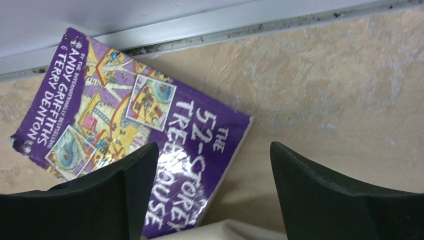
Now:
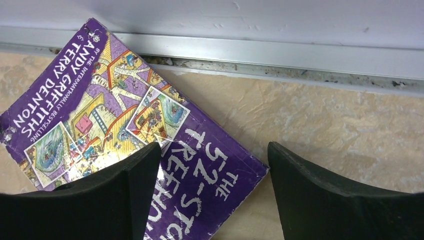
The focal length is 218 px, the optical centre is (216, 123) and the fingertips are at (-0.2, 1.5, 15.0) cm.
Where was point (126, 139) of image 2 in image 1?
[129, 125]
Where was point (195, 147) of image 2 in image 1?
[187, 116]
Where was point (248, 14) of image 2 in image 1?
out of view
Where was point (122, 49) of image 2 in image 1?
[104, 49]
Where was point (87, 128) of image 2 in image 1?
[93, 124]
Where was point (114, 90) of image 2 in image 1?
[107, 86]
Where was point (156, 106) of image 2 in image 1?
[147, 90]
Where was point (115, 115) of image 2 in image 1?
[114, 107]
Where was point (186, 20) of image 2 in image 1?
[147, 8]
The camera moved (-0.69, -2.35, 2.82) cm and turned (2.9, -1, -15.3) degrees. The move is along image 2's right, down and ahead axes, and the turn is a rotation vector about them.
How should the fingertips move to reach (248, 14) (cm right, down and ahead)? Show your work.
Match in image 1: out of view, so can't triangulate
Estimated depth ≈ 15.3 cm
Right of the camera = (x - centre x) · depth / focal length = (248 - 216) · 15.3 / 218 = 2.2 cm
Down from the camera = (y - centre y) · depth / focal length = (14 - 123) · 15.3 / 218 = -7.7 cm
Offset = (right, down, depth) - fingertips = (2.2, -7.7, 15.3) - (-0.2, 1.5, 15.0) = (2.4, -9.2, 0.3) cm
Would closing now pinch that exact spot? no
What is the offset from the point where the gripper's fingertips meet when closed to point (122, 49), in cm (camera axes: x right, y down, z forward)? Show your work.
Match in image 1: (104, 49)
Lens distortion: too large to triangulate
Estimated depth ≈ 17.3 cm
Right of the camera = (x - centre x) · depth / focal length = (122 - 216) · 17.3 / 218 = -7.5 cm
Down from the camera = (y - centre y) · depth / focal length = (49 - 123) · 17.3 / 218 = -5.9 cm
Offset = (right, down, depth) - fingertips = (-7.5, -5.9, 17.3) - (-0.2, 1.5, 15.0) = (-7.3, -7.4, 2.3) cm
Would closing now pinch that exact spot? no
